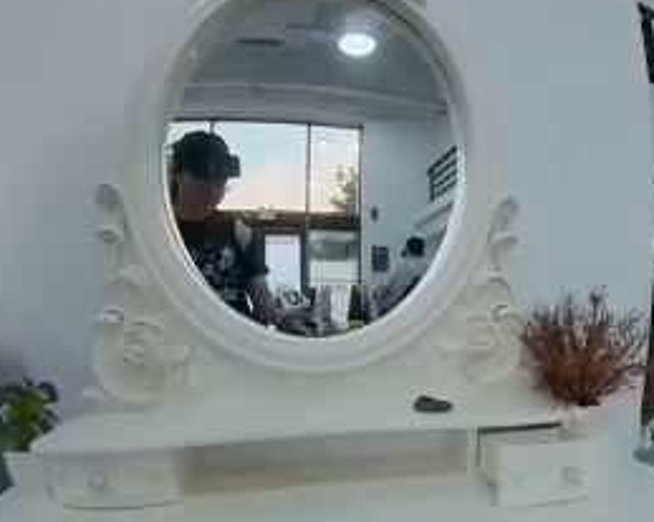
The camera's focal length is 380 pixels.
Input: Say the depth of point (387,404).
A: 213.6 centimetres B: 103.9 centimetres C: 50.5 centimetres
Output: C: 50.5 centimetres
Input: How far into the scene is point (637,218), counting from the camera?
A: 100.4 centimetres B: 63.9 centimetres C: 157.8 centimetres D: 40.7 centimetres
Output: B: 63.9 centimetres
Input: Let me know the depth of point (541,303).
A: 91.9 centimetres B: 145.3 centimetres C: 58.1 centimetres D: 36.7 centimetres
Output: C: 58.1 centimetres
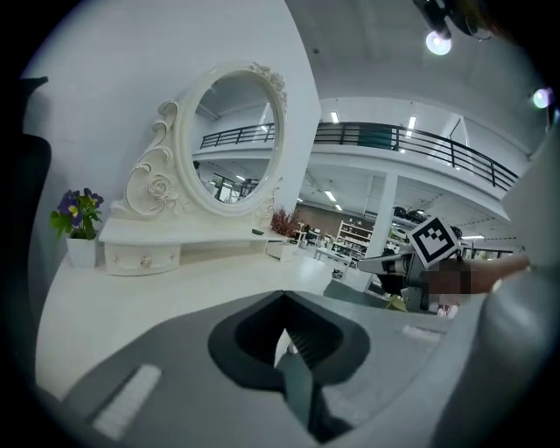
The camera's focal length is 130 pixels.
Input: Say the depth of point (265,214).
A: 35.9 centimetres B: 69.3 centimetres
Output: B: 69.3 centimetres
Input: How far into the scene is point (184,209), counting from the camera?
A: 5.6 centimetres B: 19.0 centimetres C: 10.3 centimetres D: 34.9 centimetres
Output: D: 34.9 centimetres
Input: Let me know the depth of point (203,227).
A: 77.2 centimetres B: 41.3 centimetres
Output: B: 41.3 centimetres
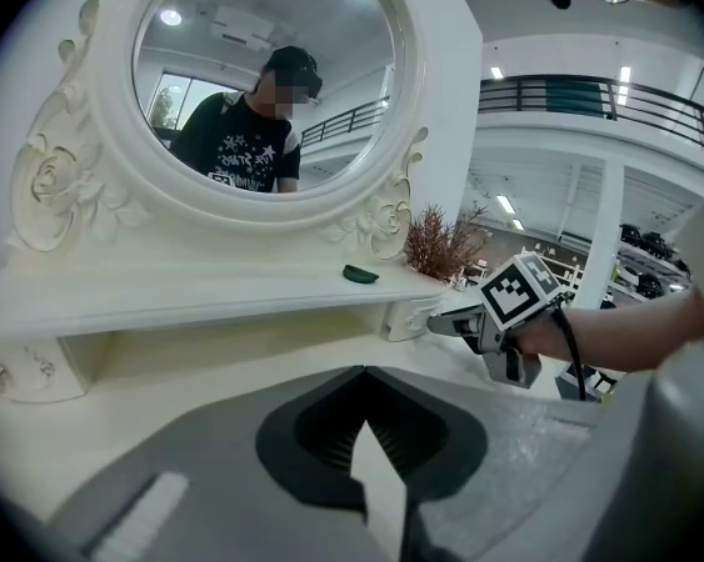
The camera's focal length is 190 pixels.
Input: Say the depth of point (513,359).
A: 19.0 centimetres B: 5.8 centimetres C: 10.5 centimetres D: 34.5 centimetres
Output: A: 19.0 centimetres
Input: How far into the scene is point (379,204), counting from the camera?
A: 54.8 centimetres B: 33.3 centimetres
Output: B: 33.3 centimetres
Input: Let me know the depth of point (224,319).
A: 13.9 centimetres B: 9.6 centimetres C: 20.1 centimetres
Output: A: 13.9 centimetres
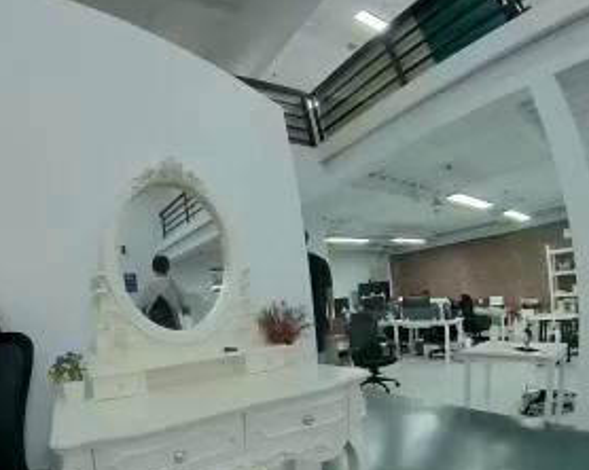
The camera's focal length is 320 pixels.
Input: Say the depth of point (128,221).
A: 379.9 centimetres B: 249.5 centimetres C: 107.6 centimetres D: 163.9 centimetres
Output: C: 107.6 centimetres
Input: How far into the scene is point (244,39), counting from the camera?
A: 98.9 centimetres B: 213.0 centimetres C: 458.9 centimetres D: 988.8 centimetres
Output: C: 458.9 centimetres
Input: Let me know the depth of point (11,288).
A: 130.7 centimetres B: 229.9 centimetres C: 74.4 centimetres
Output: C: 74.4 centimetres
